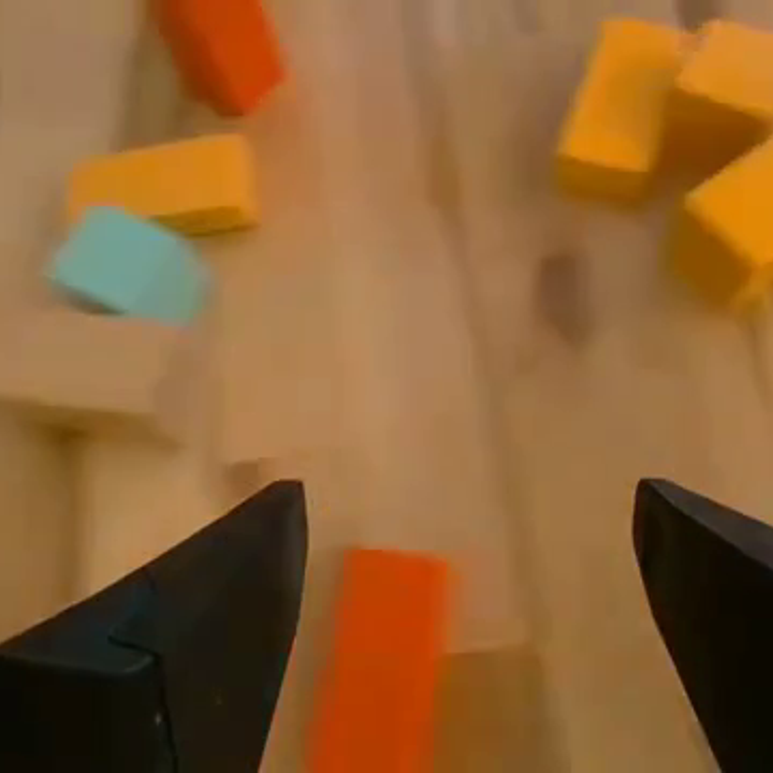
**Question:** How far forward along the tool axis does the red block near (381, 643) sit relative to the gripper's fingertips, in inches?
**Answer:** 1.9

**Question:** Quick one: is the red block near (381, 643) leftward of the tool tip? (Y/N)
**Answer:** Y

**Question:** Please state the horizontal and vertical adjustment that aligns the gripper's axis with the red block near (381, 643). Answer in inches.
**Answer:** left by 0.8 / down by 2.6

